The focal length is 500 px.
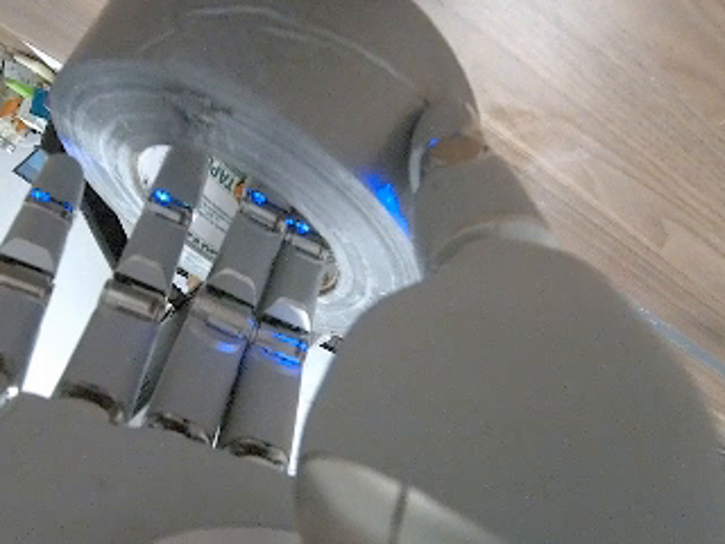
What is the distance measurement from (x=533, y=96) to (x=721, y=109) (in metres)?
0.066

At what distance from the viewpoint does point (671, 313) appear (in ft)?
1.427

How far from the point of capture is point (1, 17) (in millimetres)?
410

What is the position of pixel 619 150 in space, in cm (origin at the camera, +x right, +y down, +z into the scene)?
(11.4, -5.0, 26.6)

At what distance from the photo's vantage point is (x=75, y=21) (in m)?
0.362

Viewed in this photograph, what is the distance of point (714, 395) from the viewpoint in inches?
23.46

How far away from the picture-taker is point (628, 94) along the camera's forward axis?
23.0 centimetres

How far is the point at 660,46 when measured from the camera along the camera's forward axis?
0.202 m

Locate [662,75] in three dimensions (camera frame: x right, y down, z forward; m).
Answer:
(0.105, -0.065, 0.215)

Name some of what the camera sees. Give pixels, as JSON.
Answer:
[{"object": "tape", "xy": [227, 75]}]

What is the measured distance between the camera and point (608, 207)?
319 millimetres

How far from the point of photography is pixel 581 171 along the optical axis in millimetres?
294
